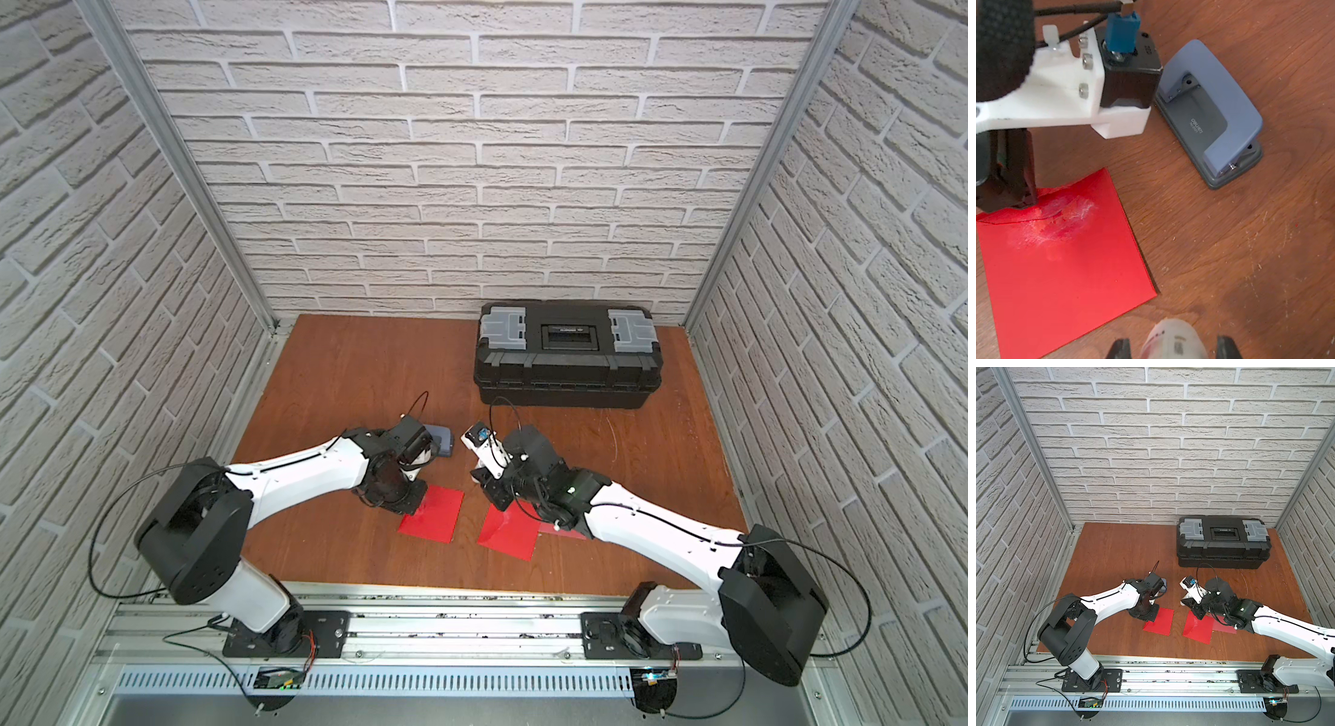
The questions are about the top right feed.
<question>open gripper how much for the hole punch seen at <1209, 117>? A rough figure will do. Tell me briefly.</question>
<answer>About 0.07m across.</answer>
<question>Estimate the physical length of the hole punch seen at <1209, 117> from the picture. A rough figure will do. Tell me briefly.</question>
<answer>Around 0.11m long.</answer>
